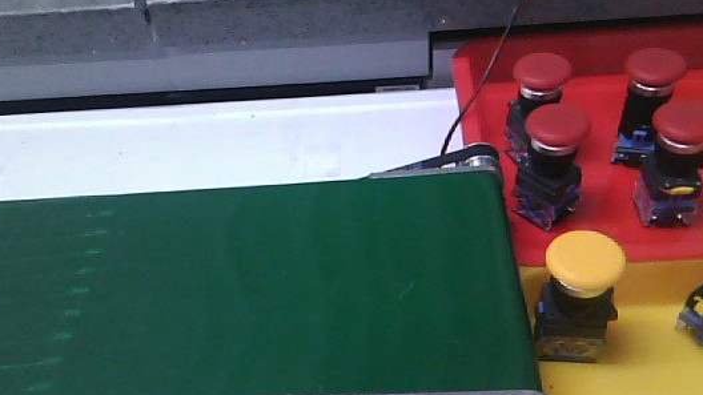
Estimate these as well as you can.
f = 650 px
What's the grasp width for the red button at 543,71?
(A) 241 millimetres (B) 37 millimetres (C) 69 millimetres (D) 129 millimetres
B
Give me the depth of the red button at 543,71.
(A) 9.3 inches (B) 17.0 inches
B
